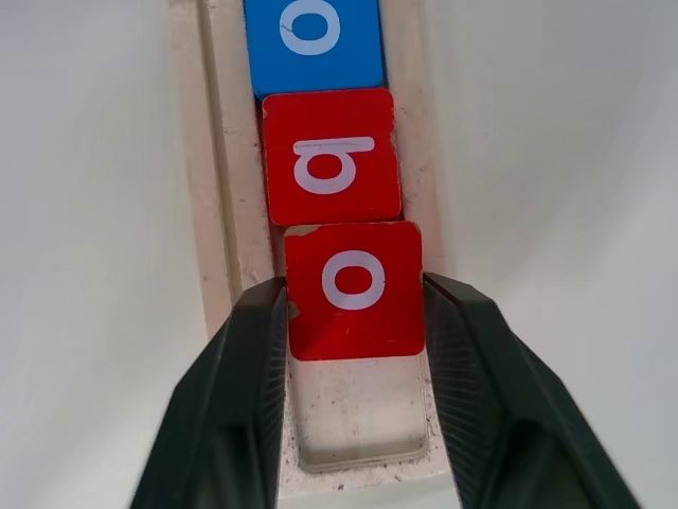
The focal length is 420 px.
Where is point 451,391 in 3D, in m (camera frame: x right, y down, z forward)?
(0.023, 0.026, 0.080)

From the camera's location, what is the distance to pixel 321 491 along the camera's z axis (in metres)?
0.103

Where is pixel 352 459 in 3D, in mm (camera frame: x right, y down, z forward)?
(5, 51, 103)

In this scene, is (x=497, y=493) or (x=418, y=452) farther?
(x=418, y=452)

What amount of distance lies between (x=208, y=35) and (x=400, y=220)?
65 mm

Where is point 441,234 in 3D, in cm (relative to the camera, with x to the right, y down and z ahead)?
(2.8, -0.5, 10.7)

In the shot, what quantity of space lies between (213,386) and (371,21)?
8.5cm

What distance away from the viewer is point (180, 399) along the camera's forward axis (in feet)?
0.206

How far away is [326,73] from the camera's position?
9.6cm

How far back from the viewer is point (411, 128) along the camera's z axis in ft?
0.341

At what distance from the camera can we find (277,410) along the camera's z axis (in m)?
0.076

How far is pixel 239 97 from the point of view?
0.330ft

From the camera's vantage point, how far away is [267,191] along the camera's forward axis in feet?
0.333

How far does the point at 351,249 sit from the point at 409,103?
41 millimetres

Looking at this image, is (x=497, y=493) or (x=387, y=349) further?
(x=387, y=349)

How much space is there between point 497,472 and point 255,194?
0.248 feet

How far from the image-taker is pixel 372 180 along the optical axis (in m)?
0.097

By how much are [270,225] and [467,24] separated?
0.078 metres

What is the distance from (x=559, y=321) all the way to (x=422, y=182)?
0.183 ft

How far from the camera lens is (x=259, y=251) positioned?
10.3cm

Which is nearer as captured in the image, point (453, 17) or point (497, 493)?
point (497, 493)
